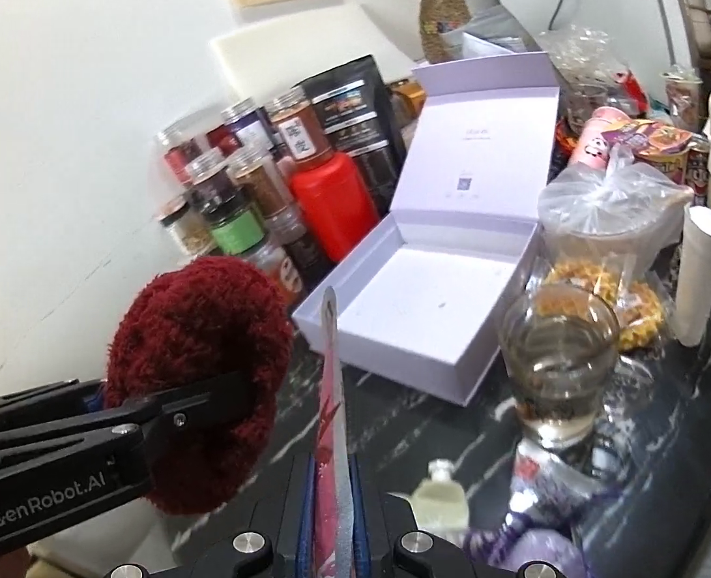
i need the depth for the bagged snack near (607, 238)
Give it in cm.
32.5 centimeters.
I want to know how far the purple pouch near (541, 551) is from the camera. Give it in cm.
18.7 centimeters.
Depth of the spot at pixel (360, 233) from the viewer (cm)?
59.4 centimeters.
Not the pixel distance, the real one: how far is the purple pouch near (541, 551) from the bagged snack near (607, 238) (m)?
0.278 meters.
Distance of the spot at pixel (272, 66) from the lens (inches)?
25.6 inches.
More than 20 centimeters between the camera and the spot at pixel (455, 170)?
Yes.
